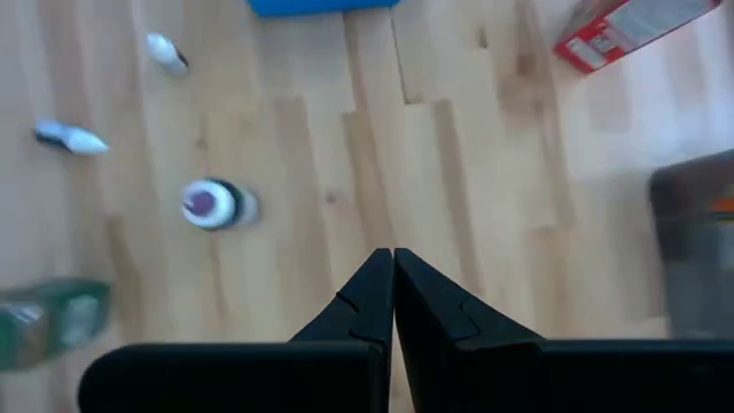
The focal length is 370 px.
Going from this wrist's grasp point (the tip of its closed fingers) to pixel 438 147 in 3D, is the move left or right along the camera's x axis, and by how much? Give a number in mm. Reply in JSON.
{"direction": "right", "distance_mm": 56}

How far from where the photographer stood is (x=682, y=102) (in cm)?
36.3

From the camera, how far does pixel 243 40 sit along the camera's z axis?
1.059ft

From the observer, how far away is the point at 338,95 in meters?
0.330

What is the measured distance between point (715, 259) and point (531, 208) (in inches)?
5.92

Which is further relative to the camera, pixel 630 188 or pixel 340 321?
pixel 630 188

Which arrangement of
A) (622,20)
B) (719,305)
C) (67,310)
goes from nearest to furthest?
(67,310) < (622,20) < (719,305)

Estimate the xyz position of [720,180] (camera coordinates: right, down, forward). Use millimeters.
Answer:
(288, -21, 297)

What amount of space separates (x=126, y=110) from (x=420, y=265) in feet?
1.052

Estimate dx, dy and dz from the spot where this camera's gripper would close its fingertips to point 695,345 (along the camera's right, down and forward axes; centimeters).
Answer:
(2.1, -0.5, -7.4)

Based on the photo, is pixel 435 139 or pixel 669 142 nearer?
pixel 435 139

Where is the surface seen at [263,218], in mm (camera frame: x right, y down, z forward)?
(-88, 11, 319)

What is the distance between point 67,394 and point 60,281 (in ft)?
0.304

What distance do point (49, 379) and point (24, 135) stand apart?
199 mm

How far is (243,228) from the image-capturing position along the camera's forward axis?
317 millimetres

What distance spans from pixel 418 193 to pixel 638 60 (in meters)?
0.258

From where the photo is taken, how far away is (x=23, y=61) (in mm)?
304

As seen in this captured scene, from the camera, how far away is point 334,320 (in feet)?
0.211

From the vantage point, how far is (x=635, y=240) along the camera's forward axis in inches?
13.95

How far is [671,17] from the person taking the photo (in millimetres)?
260

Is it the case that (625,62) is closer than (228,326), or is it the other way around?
(228,326)

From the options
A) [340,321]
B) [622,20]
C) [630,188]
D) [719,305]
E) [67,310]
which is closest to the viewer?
[340,321]

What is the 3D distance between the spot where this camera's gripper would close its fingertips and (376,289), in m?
0.033

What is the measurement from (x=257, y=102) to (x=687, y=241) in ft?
1.313

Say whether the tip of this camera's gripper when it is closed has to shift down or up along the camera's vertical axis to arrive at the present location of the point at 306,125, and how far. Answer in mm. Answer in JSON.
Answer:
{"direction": "up", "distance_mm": 89}

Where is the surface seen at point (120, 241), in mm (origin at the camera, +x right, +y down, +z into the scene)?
(-203, 29, 306)

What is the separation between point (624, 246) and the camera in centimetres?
35.3
